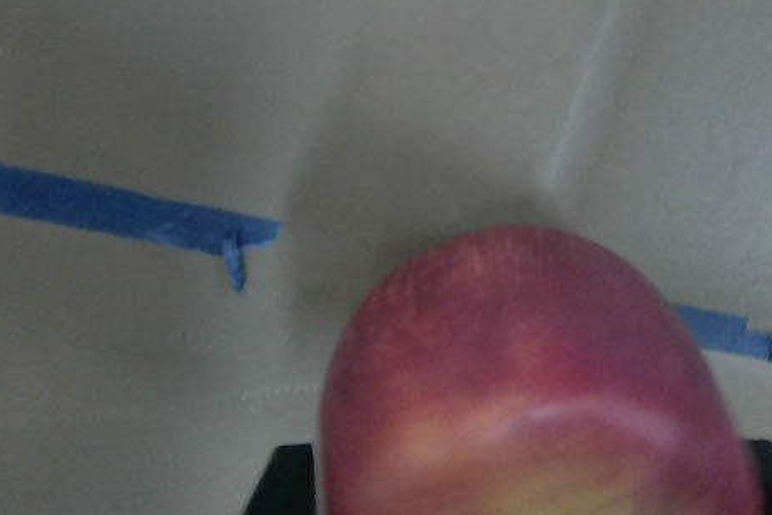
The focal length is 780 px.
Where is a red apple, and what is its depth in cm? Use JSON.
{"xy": [527, 433], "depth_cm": 11.9}
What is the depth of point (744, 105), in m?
0.17
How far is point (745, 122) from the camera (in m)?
0.17
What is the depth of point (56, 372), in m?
0.16
